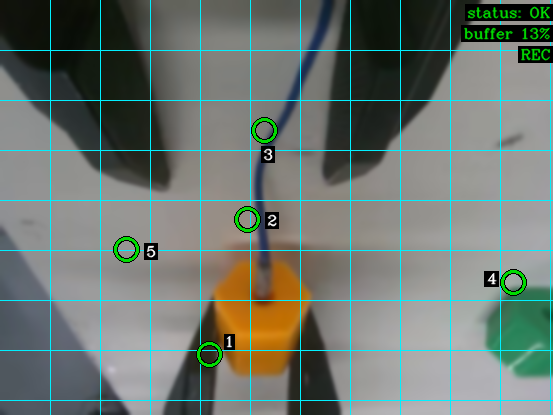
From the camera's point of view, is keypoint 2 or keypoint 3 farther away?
That's keypoint 2.

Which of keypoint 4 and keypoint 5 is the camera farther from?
The farther one is keypoint 4.

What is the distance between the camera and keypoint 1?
112 mm from the camera.

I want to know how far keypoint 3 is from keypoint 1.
Roughly 74 mm in a straight line.

